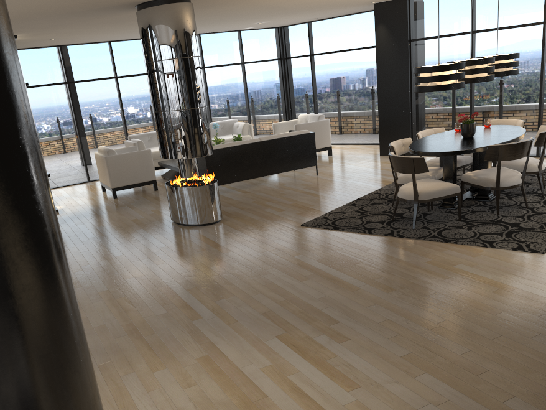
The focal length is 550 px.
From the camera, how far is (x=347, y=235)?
20.1 feet

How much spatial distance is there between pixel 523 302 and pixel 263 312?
197cm

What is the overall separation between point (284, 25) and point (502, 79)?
17.9 feet

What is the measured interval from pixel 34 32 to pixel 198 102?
10.9ft

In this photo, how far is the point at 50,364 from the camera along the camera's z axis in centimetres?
210

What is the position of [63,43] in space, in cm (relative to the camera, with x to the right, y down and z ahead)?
(-400, -306, 1073)

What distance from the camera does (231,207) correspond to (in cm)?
805

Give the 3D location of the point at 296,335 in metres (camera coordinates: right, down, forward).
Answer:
(0.17, 0.94, 3.91)

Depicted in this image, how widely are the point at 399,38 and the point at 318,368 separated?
8.06 meters

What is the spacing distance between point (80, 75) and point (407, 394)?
10245 mm

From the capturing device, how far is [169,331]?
13.7 ft

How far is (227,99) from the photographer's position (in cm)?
1300

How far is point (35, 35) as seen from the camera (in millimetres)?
8850

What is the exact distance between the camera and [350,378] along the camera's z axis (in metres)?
3.29

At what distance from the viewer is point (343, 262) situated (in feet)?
17.4

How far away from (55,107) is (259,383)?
9.53 meters

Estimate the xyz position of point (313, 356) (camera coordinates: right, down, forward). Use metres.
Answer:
(0.27, 1.01, 3.60)

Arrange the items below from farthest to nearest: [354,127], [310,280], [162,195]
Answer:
[354,127], [162,195], [310,280]

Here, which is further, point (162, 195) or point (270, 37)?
point (270, 37)

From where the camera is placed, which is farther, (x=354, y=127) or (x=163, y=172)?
(x=354, y=127)

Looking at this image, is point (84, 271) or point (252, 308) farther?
point (84, 271)

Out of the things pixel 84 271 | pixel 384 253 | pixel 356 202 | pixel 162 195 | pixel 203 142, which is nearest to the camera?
pixel 384 253

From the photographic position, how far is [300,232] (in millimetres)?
6425
